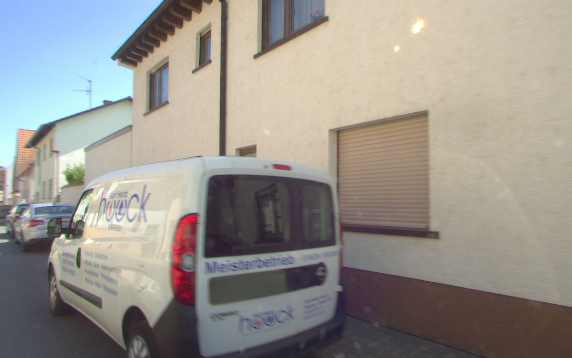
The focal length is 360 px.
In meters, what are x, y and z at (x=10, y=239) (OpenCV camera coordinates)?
(-10.76, 2.31, 14.79)

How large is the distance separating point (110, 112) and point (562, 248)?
94.4 ft

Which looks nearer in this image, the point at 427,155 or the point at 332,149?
the point at 427,155

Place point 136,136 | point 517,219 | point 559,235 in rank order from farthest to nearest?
point 136,136 → point 517,219 → point 559,235

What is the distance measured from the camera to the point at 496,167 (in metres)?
3.45

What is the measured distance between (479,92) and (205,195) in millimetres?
2923

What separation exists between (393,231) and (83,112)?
26.4 metres

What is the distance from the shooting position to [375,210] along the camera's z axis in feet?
15.6

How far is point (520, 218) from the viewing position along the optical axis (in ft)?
10.7

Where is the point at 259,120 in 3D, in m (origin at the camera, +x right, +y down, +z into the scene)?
(-0.47, -1.01, 6.67)

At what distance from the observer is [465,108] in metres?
3.75

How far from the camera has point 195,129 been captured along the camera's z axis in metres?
8.75

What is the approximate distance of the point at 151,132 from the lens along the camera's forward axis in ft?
36.4

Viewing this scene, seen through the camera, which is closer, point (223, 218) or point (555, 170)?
point (223, 218)

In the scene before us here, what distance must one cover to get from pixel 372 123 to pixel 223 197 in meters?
2.81

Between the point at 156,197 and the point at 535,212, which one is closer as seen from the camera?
the point at 156,197

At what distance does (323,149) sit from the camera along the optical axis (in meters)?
5.34

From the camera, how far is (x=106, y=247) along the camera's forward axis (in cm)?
324

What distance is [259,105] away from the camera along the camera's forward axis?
264 inches

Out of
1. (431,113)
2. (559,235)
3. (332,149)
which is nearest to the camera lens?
(559,235)

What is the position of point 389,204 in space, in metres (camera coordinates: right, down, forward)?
(1.33, 0.32, 4.58)

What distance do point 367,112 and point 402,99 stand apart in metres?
0.52

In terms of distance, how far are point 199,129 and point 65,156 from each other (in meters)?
20.9
